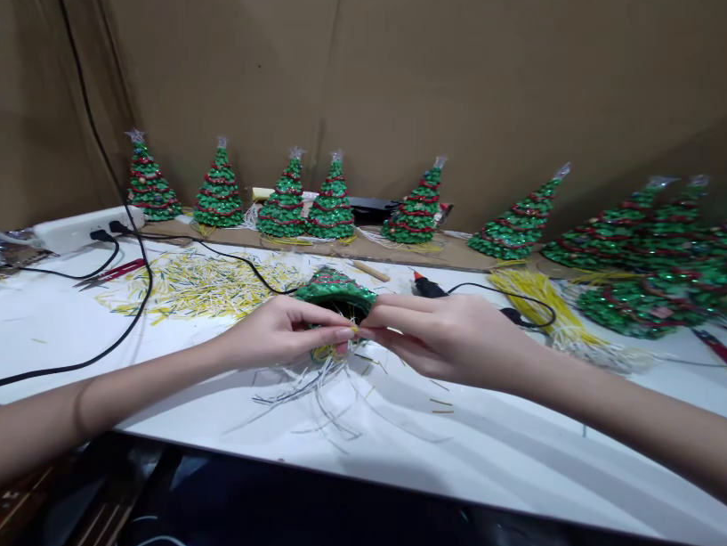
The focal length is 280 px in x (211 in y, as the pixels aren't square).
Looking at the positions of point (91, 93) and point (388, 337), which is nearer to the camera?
point (388, 337)

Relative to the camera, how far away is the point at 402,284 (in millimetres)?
475

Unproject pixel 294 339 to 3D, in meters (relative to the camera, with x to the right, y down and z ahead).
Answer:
(-0.052, 0.067, 0.201)

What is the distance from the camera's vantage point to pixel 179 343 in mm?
255

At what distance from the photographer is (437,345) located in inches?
7.49

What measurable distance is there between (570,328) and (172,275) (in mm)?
515

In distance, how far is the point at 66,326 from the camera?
226mm

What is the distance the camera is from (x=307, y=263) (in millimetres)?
469

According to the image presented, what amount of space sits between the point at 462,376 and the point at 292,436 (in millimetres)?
146

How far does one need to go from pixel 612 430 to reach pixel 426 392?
4.90 inches

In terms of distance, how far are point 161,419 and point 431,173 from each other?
591 millimetres

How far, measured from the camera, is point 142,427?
17.5 centimetres

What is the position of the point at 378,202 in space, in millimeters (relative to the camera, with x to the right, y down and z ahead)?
(25, -204, 654)

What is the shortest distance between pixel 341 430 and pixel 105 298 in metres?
0.335

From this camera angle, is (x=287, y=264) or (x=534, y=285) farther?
(x=534, y=285)

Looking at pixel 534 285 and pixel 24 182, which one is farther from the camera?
pixel 534 285

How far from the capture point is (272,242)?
19.47 inches

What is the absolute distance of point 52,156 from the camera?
11.75 inches

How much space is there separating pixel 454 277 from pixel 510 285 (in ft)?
0.243

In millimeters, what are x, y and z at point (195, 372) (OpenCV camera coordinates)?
(-117, 95, 169)

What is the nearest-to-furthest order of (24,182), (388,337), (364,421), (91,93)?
(388,337), (364,421), (24,182), (91,93)

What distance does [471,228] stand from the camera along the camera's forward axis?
692 mm

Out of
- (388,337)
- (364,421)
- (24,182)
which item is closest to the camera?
(388,337)
